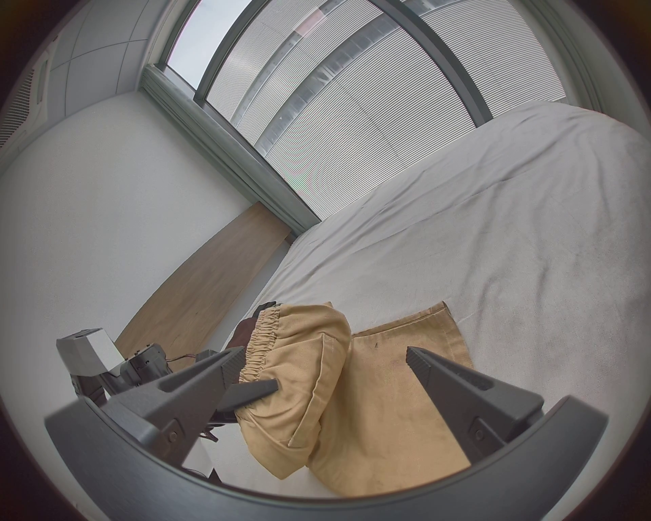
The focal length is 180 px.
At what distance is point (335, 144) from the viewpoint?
1070mm

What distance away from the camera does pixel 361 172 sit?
1.14 m

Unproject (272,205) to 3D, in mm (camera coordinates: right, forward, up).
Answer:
(-431, 1385, 459)

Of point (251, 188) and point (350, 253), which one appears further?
point (251, 188)

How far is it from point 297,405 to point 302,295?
0.52 meters

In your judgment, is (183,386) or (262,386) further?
(262,386)

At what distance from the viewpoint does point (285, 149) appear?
3.899 feet

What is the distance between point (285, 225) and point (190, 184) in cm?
86.3

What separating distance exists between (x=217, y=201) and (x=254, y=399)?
145.6 centimetres

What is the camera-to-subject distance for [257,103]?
0.99 m

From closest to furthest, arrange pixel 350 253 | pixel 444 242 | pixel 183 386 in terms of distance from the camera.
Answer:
pixel 183 386, pixel 444 242, pixel 350 253

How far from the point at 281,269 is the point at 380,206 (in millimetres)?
707

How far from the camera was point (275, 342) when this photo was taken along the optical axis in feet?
0.59

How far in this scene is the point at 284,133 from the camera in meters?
1.11

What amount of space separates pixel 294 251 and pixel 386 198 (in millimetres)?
725

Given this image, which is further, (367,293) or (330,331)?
(367,293)

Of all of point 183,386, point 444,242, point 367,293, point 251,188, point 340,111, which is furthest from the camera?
point 251,188

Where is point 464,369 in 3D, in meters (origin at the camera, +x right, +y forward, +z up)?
(0.056, 0.051, -0.044)

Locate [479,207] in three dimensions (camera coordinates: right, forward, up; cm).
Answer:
(35.6, 31.2, 12.3)

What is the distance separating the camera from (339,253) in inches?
26.61

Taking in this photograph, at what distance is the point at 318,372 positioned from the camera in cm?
16.0

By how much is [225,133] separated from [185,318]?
1336 millimetres

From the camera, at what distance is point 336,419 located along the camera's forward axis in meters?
0.21
